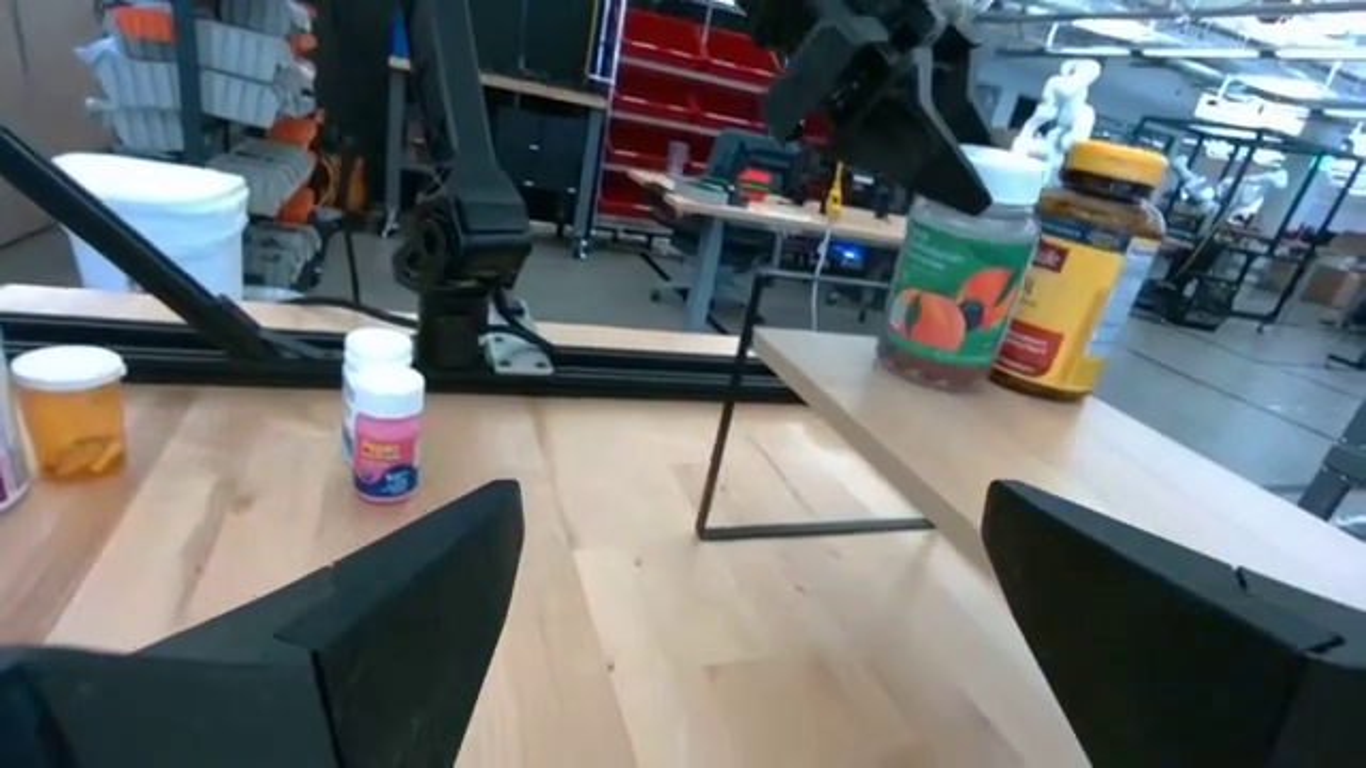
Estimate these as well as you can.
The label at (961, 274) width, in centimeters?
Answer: 5.9 centimeters wide.
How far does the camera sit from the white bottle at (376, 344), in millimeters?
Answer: About 433 millimeters.
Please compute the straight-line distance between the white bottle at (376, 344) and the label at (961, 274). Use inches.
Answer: I'd say 13.5 inches.
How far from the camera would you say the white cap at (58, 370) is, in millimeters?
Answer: Estimated at 363 millimeters.
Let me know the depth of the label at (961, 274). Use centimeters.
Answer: 33.2 centimeters or so.
